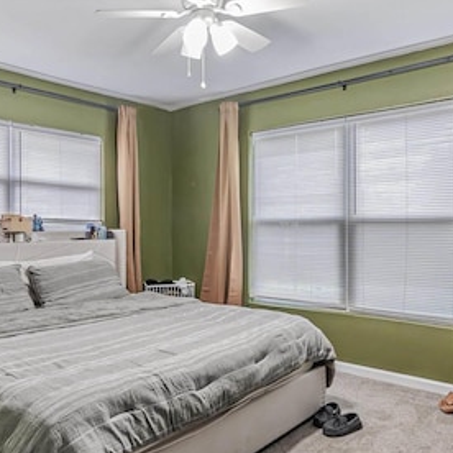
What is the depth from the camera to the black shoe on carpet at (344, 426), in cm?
282.4
